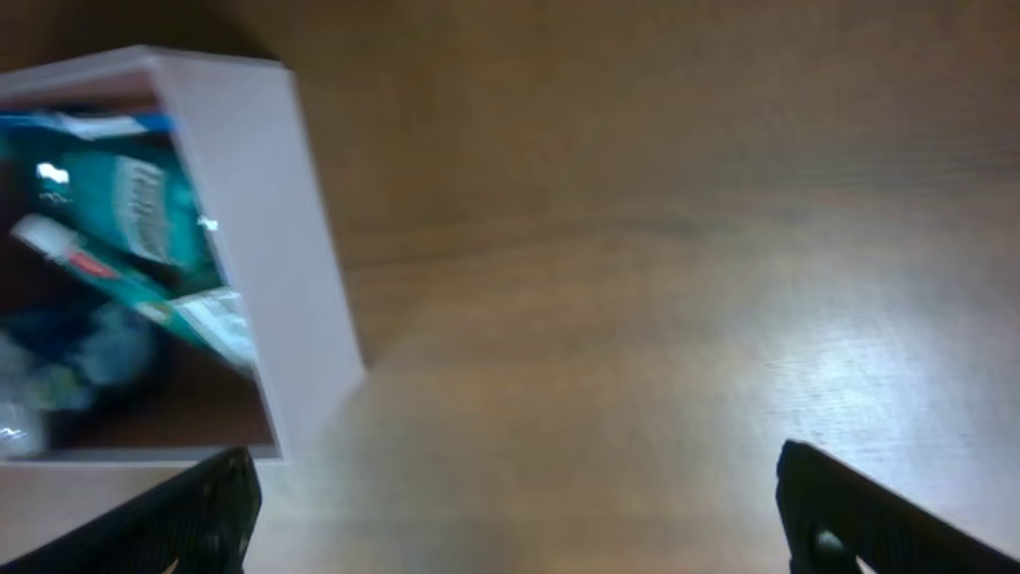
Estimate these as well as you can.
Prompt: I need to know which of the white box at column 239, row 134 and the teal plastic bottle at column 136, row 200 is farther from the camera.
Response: teal plastic bottle

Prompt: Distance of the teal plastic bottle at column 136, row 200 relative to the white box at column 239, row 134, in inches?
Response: 3.7

